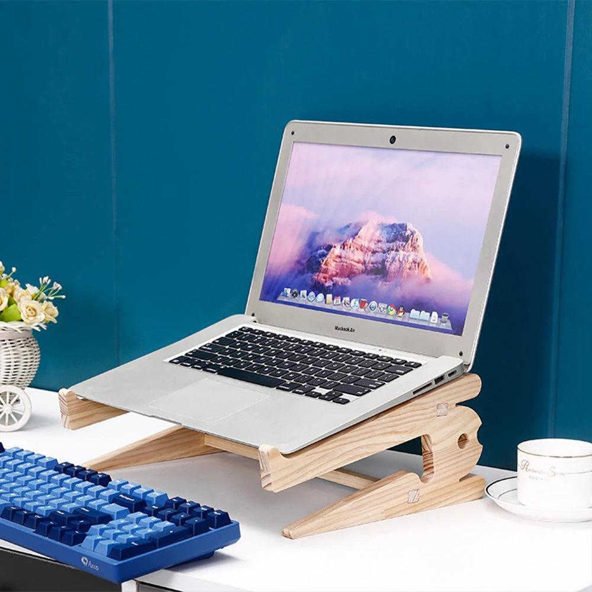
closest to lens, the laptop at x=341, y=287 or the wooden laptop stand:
The wooden laptop stand.
